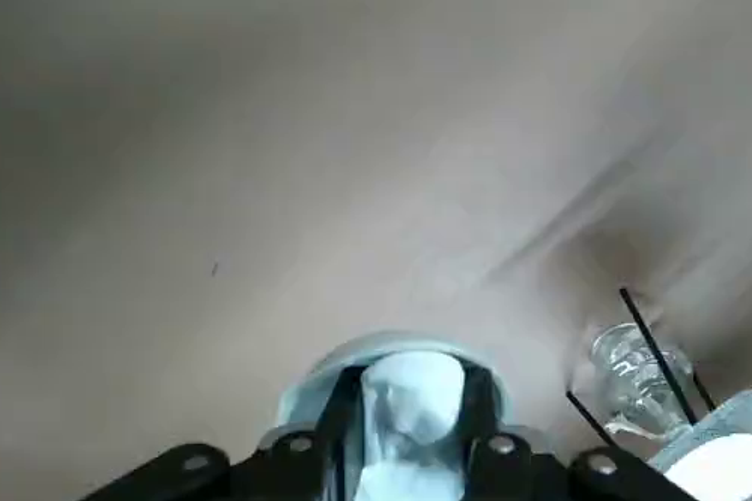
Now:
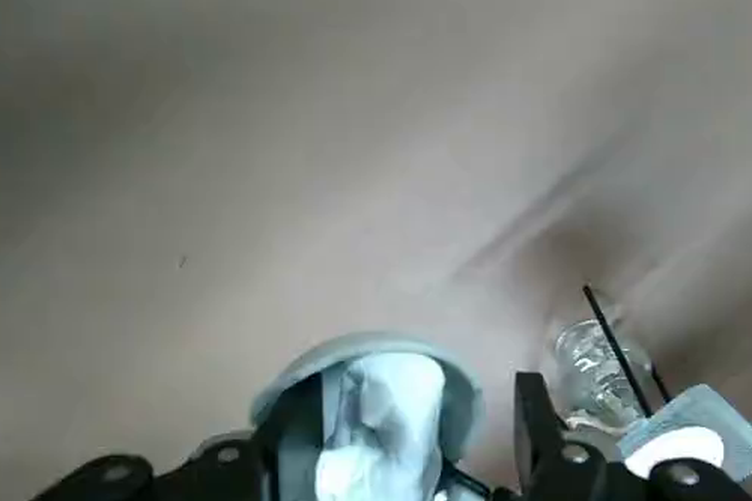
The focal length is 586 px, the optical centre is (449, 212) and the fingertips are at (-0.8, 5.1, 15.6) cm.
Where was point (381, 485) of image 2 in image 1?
[423, 493]
